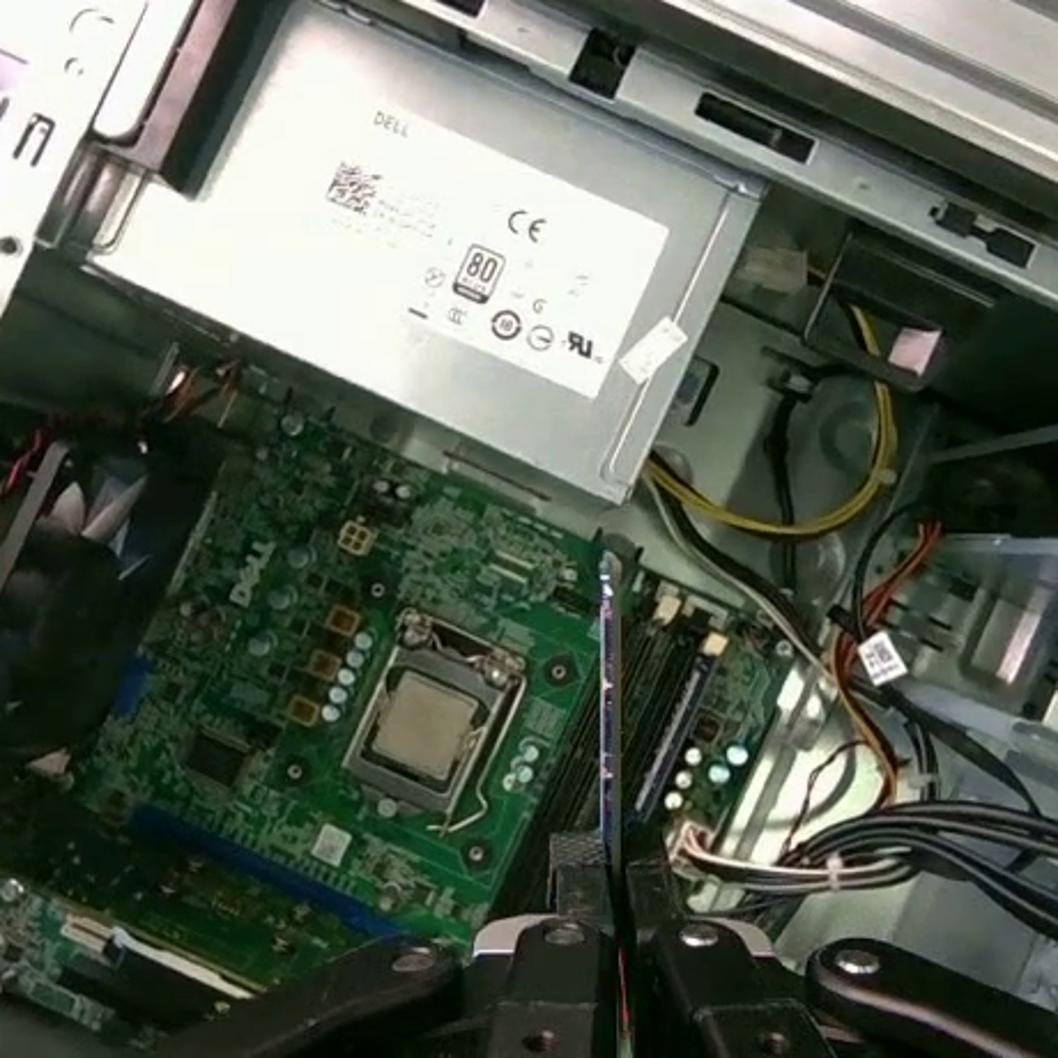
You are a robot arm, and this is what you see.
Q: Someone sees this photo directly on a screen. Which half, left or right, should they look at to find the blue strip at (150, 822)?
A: left
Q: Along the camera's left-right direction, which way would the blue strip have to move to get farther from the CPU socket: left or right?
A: left
